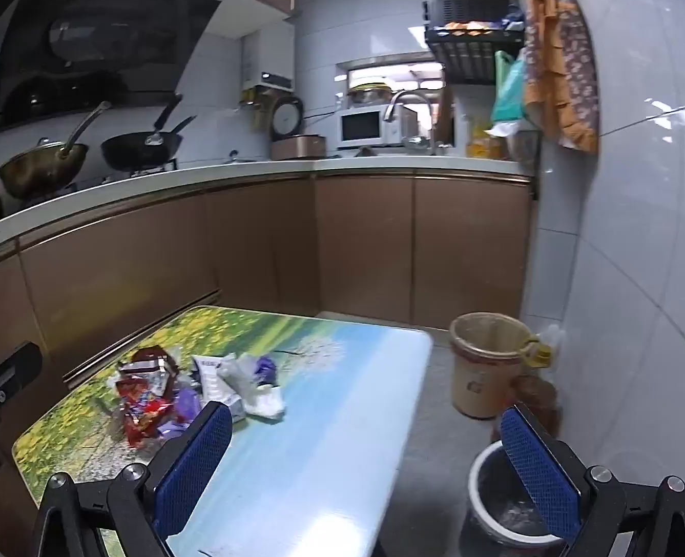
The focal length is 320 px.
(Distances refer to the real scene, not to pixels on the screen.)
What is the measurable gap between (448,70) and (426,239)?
875 millimetres

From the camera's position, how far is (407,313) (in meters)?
1.338

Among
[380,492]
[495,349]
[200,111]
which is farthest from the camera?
[200,111]

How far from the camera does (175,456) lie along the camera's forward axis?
71 millimetres

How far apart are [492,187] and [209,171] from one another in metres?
0.937

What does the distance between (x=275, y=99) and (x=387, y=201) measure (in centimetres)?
102.6

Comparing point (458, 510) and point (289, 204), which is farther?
point (289, 204)

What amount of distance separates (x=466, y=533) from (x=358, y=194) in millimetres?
1203

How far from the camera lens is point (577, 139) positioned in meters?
0.595

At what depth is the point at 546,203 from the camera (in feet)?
2.611

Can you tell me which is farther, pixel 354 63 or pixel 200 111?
pixel 354 63

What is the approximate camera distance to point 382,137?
5.336 feet

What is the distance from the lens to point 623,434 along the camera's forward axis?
0.294 m

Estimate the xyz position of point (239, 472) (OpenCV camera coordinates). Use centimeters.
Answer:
(-11.7, 20.6, 28.5)

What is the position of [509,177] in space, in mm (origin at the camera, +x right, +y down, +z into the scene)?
(579, -374, 973)

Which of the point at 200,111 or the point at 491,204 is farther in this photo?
the point at 200,111

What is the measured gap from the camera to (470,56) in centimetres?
100.2

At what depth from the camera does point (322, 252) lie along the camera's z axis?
1439mm

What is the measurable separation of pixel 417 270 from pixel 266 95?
132.3cm

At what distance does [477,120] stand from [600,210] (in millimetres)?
1037

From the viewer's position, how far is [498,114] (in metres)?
0.779

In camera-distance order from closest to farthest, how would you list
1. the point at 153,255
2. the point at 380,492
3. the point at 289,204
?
the point at 380,492
the point at 153,255
the point at 289,204

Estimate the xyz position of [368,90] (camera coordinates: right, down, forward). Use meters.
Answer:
(0.131, -1.124, 1.637)
